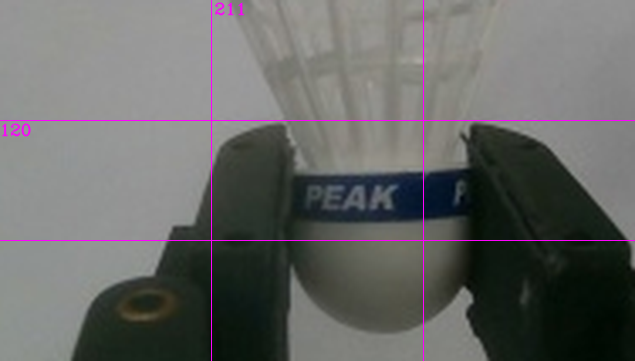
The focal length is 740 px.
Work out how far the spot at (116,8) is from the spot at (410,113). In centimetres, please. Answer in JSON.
{"result_cm": 23.0}
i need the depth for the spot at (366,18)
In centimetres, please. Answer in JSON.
{"result_cm": 8.2}
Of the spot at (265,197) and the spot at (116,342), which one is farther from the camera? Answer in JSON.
{"result": "spot at (265,197)"}
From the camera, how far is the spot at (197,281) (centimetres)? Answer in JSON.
{"result_cm": 7.5}
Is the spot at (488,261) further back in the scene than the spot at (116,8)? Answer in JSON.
{"result": false}
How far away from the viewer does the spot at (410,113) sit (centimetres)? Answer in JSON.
{"result_cm": 8.8}
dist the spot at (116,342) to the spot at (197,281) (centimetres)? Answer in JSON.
{"result_cm": 1.2}
